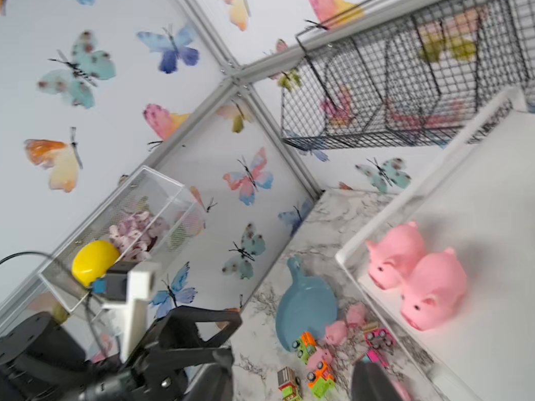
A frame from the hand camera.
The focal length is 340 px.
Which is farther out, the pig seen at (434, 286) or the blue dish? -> the blue dish
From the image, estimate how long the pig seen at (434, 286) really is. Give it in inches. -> 1.8 inches
